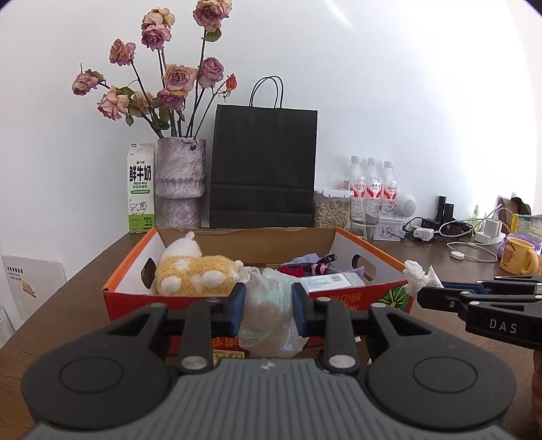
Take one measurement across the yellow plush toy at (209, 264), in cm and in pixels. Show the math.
Real size ≈ 10.4 cm
Endpoints: (158, 263), (243, 265)
Size in pixels = √((243 - 158)² + (265 - 263)²) = 85 px
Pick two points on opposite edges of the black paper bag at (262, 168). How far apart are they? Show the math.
Real size ≈ 24.8 cm
Endpoints: (211, 166), (314, 170)
Size in pixels = √((314 - 211)² + (170 - 166)²) = 103 px
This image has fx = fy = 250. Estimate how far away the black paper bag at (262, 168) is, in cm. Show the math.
Depth = focal length × real size / size in pixels = 250 × 24.8 / 103 = 60.2 cm
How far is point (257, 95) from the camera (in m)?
0.629
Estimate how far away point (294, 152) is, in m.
0.589
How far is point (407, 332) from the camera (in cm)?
7.6
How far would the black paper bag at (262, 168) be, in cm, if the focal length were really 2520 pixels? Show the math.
Depth = focal length × real size / size in pixels = 2520 × 24.8 / 103 = 606.8 cm
